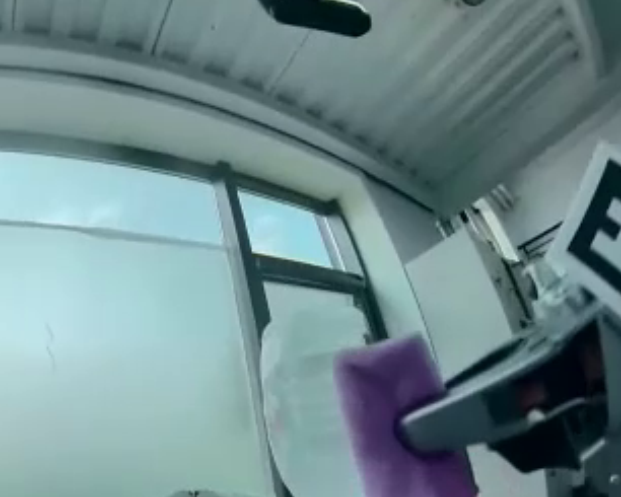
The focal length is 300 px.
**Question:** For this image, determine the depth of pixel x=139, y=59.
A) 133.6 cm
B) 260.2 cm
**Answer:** A)

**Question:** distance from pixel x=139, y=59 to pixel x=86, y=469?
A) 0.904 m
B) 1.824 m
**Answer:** B)

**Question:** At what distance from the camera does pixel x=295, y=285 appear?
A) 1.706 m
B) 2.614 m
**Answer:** A)

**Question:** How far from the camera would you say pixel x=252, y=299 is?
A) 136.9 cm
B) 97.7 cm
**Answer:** A)

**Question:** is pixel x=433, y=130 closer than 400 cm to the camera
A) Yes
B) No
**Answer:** A)

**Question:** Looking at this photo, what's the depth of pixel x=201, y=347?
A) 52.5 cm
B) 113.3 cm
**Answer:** B)

